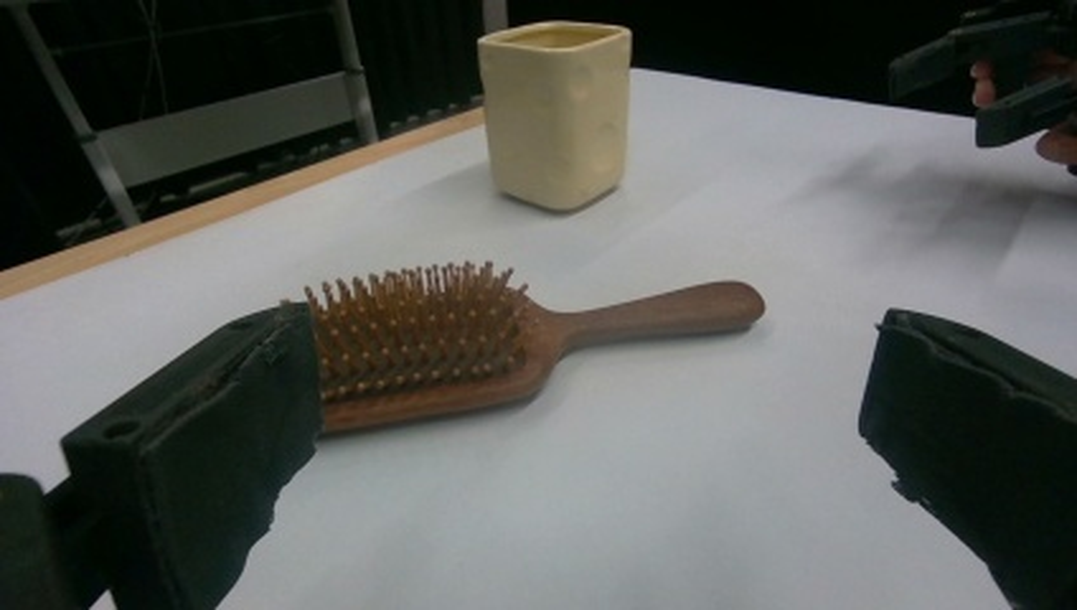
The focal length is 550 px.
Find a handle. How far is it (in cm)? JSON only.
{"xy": [720, 306], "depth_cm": 27.0}
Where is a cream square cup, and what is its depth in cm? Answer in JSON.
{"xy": [552, 62], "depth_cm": 32.7}
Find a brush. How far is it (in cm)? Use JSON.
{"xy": [438, 344], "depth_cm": 23.0}
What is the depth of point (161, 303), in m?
0.32
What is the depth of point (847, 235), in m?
0.35
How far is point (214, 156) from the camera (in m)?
1.61
